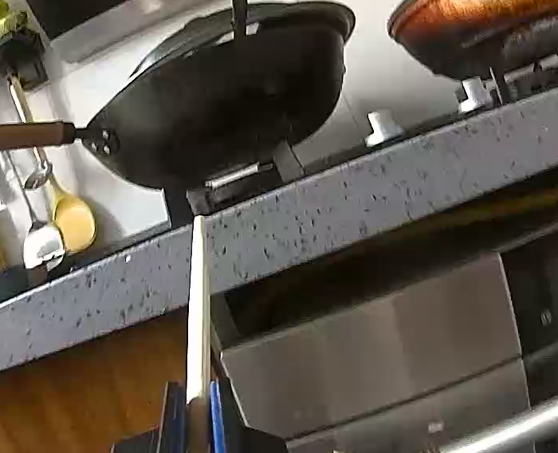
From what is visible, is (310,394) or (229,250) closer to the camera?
(229,250)

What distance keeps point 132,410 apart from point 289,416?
0.11 meters

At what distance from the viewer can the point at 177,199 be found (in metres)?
0.56

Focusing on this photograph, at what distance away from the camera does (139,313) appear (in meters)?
0.29

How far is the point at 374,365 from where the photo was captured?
311 mm

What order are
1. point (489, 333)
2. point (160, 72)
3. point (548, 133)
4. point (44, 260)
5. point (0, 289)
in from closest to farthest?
1. point (548, 133)
2. point (489, 333)
3. point (160, 72)
4. point (0, 289)
5. point (44, 260)

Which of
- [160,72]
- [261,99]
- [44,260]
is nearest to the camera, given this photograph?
[160,72]

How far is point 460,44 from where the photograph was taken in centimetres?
54.1

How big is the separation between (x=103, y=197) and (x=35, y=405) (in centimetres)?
61.5

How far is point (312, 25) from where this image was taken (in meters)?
0.50

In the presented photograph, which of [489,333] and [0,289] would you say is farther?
[0,289]

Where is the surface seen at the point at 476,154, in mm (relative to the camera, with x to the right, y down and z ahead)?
(118, -44, 274)

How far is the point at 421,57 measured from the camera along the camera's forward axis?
0.63 metres

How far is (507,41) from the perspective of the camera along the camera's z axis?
508 millimetres

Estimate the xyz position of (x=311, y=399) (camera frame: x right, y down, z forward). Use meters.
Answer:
(0.024, 0.114, 0.314)

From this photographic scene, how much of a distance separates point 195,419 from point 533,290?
0.28 m

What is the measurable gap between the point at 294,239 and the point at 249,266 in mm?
30

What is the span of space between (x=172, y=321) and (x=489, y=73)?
0.49 meters

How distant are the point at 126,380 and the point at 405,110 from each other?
0.72m

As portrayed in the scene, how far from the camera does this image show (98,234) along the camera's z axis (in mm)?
890

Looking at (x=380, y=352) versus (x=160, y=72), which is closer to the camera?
(x=380, y=352)

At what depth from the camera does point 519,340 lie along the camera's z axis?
0.31 m

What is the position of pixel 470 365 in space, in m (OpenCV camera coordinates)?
(0.134, 0.090, 0.309)
